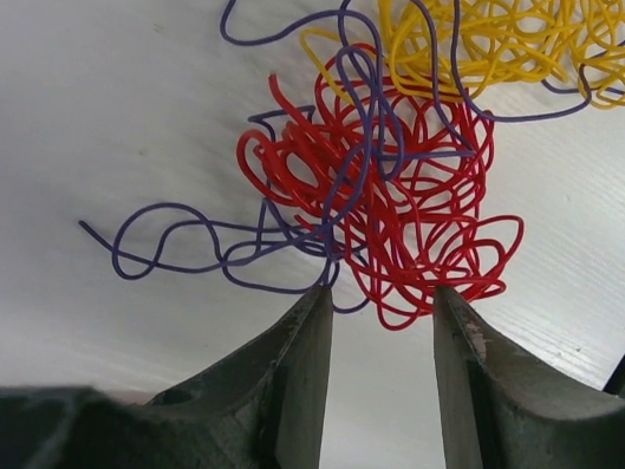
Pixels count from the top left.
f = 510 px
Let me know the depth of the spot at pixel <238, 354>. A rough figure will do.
10 cm, roughly.
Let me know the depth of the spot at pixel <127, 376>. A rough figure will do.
22 cm, roughly.
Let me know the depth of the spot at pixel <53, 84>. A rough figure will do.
19 cm, roughly.
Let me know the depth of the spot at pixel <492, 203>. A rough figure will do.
23 cm, roughly.
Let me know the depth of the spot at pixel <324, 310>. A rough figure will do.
13 cm, roughly.
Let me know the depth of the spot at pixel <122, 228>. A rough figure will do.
20 cm, roughly.
